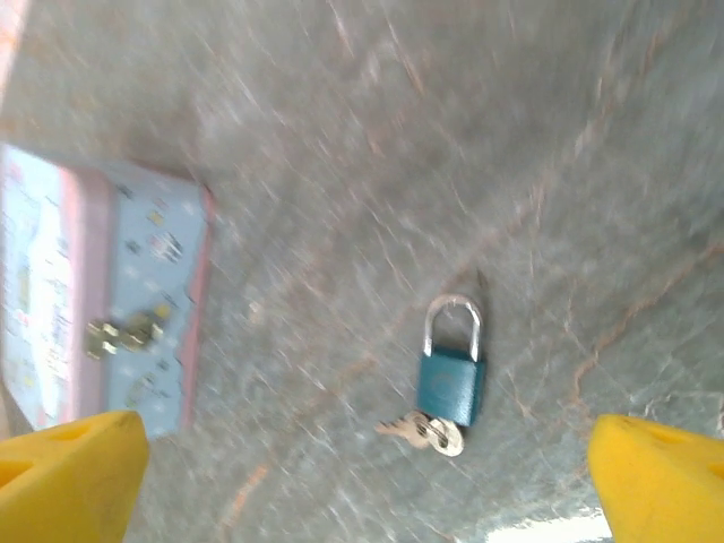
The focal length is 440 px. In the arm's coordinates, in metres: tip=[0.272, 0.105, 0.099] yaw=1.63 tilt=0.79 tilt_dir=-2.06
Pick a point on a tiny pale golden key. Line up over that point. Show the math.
Tiny pale golden key: pixel (419, 431)
Where the gripper would land: (520, 353)
Offset right in the picture ~ -0.041 m
Offset up in the picture ~ -0.041 m
Picture right, in the arm's axes = (cos(yaw), sin(yaw)) = (cos(1.63), sin(1.63)) = (-0.059, 0.998)
Picture up, in the arm's axes = (-sin(yaw), cos(yaw)) = (-0.998, -0.059)
Move = offset right * picture right + offset up * picture up = -0.041 * (-0.059, 0.998) + (-0.041) * (-0.998, -0.059) = (0.043, -0.038) m
New position = tip + move = (0.272, 0.105) + (0.043, -0.038) = (0.315, 0.067) m
Length of the move = sqrt(0.043**2 + (-0.038)**2) = 0.057 m
Lined up before moving (within 0.02 m)? 0.057 >= 0.02, so no
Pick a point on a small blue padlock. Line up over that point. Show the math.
Small blue padlock: pixel (453, 386)
Where the gripper would land: (520, 353)
Offset right in the picture ~ -0.022 m
Offset up in the picture ~ -0.015 m
Picture right, in the arm's axes = (cos(yaw), sin(yaw)) = (cos(1.63), sin(1.63)) = (-0.059, 0.998)
Picture up, in the arm's axes = (-sin(yaw), cos(yaw)) = (-0.998, -0.059)
Move = offset right * picture right + offset up * picture up = -0.022 * (-0.059, 0.998) + (-0.015) * (-0.998, -0.059) = (0.016, -0.021) m
New position = tip + move = (0.272, 0.105) + (0.016, -0.021) = (0.288, 0.084) m
Length of the move = sqrt(0.016**2 + (-0.021)**2) = 0.026 m
Lined up before moving (within 0.02 m)? 0.026 >= 0.02, so no
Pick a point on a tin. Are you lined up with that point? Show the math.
Tin: pixel (102, 312)
Where the gripper would land: (520, 353)
Offset right in the picture ~ -0.197 m
Offset up in the picture ~ 0.001 m
Picture right, in the arm's axes = (cos(yaw), sin(yaw)) = (cos(1.63), sin(1.63)) = (-0.059, 0.998)
Picture up, in the arm's axes = (-sin(yaw), cos(yaw)) = (-0.998, -0.059)
Move = offset right * picture right + offset up * picture up = -0.197 * (-0.059, 0.998) + 0.001 * (-0.998, -0.059) = (0.011, -0.197) m
New position = tip + move = (0.272, 0.105) + (0.011, -0.197) = (0.283, -0.092) m
Length of the move = sqrt(0.011**2 + (-0.197)**2) = 0.197 m
Lined up (within 0.02 m)? 0.197 >= 0.02, so no
